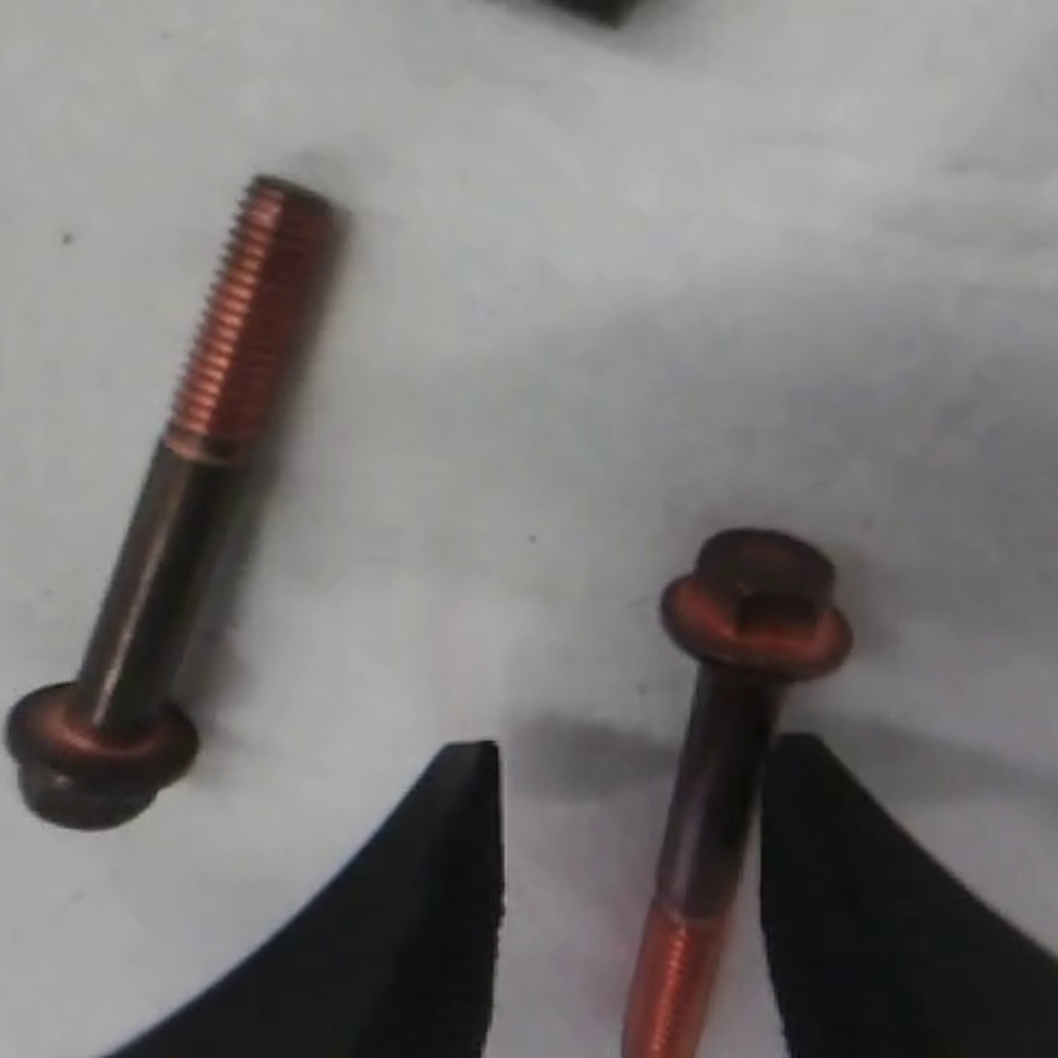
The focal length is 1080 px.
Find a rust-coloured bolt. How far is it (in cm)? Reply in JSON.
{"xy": [100, 739], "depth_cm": 11.9}
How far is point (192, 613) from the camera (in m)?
0.121
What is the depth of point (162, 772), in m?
0.122
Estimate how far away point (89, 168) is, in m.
0.114
